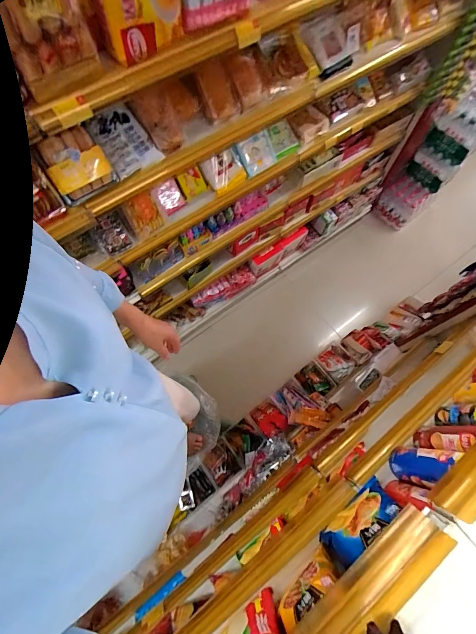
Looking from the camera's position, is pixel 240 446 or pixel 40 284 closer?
pixel 40 284

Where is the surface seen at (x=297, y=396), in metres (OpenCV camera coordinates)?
(0.314, 0.420, 1.668)

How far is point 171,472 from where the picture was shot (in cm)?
42.1

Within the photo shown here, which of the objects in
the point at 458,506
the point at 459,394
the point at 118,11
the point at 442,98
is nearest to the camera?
the point at 458,506

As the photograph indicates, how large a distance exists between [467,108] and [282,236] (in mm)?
1066

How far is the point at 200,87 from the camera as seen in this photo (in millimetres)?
826

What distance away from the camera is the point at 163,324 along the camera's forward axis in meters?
0.65

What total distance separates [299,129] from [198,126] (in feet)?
1.53

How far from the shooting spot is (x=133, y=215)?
0.99 metres

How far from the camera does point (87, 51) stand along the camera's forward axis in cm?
56.8

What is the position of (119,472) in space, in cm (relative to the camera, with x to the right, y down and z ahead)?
(-10.2, 13.4, 27.1)

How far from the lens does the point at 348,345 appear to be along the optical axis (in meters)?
1.81

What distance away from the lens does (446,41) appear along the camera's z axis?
1.15 meters

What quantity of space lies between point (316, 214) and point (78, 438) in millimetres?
1788

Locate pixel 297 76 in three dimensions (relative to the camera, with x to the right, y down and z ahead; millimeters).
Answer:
(178, -718, 943)

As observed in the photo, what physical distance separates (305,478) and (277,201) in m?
1.13

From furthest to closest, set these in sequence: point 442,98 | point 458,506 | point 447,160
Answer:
point 447,160, point 442,98, point 458,506

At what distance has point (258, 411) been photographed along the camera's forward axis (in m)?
1.69

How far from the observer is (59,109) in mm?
582

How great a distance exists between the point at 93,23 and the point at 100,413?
0.73 meters

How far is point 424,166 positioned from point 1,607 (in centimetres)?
234.7

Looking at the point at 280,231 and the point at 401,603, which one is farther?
the point at 280,231

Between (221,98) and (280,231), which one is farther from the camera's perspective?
(280,231)
